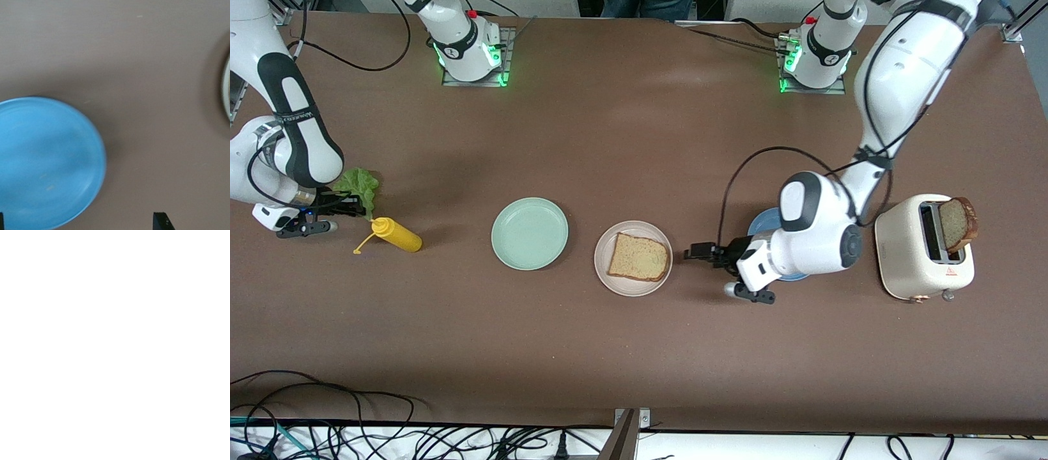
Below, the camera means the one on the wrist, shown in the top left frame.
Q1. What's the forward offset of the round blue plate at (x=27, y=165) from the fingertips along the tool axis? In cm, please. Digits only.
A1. 19.0

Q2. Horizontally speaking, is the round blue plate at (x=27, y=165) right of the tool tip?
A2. no

